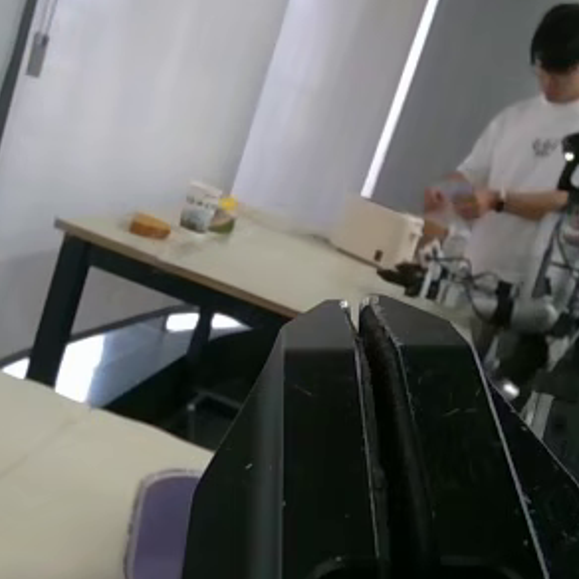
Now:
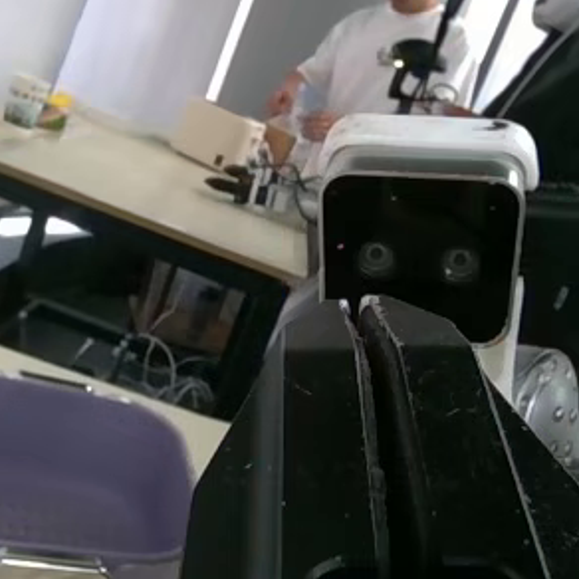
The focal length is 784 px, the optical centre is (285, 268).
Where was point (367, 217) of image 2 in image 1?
moved
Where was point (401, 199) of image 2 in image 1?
moved
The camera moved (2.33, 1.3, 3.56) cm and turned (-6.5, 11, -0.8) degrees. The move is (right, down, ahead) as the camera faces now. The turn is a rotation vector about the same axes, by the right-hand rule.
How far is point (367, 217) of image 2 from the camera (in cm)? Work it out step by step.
Match in image 1: it moved, so can't triangulate
Depth by eye ≈ 16.1 cm
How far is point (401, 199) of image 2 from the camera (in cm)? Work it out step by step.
Match in image 1: it moved, so can't triangulate
Depth by eye ≈ 15.8 cm
